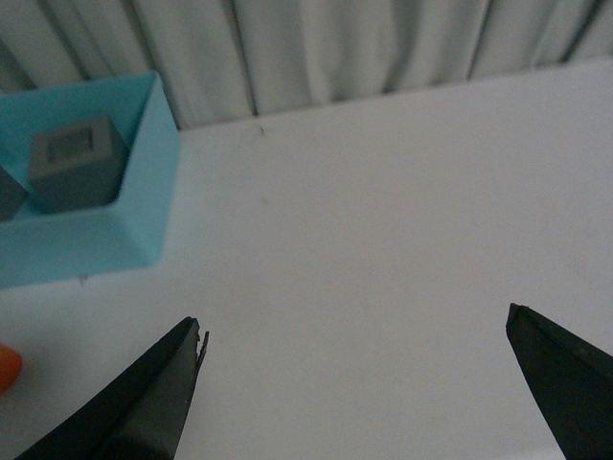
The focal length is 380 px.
1. Approach-axis distance from fingertips to the blue box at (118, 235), please.
24.4 cm
2. Which way is the blue box from the fingertips, left or right, and how far?
left: 19.3 cm
